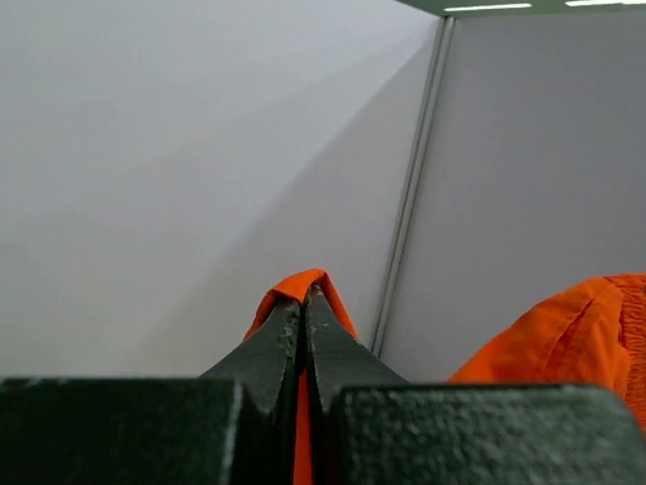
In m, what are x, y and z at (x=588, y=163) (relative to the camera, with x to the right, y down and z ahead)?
(0.466, -0.139, 0.875)

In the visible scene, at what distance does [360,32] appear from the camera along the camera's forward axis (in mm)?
973

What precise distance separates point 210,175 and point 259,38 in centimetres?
25.7

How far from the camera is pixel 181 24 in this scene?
772mm

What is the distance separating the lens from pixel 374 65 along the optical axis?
101.7cm

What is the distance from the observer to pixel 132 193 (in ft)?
2.689

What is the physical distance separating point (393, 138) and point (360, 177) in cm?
11.9

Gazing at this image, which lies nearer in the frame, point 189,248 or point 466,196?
point 189,248

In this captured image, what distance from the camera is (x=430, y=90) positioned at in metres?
1.124

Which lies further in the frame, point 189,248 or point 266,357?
point 189,248

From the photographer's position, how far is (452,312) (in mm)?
1124

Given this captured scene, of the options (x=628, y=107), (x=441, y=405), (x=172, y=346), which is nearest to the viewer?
(x=441, y=405)

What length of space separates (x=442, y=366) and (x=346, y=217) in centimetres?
40.8

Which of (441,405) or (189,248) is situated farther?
(189,248)

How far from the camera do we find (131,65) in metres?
0.750

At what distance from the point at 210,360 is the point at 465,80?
31.81 inches

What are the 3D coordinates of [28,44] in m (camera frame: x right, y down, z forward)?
(-0.412, -0.277, 0.663)

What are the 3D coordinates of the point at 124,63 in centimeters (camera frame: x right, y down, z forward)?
(-30.7, -27.7, 74.4)

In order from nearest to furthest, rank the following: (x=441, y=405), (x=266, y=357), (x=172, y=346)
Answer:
(x=441, y=405) → (x=266, y=357) → (x=172, y=346)

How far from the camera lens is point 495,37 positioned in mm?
1011

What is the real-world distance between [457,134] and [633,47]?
1.185ft

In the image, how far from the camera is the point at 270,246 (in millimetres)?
1022

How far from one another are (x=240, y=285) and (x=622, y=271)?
27.22 inches
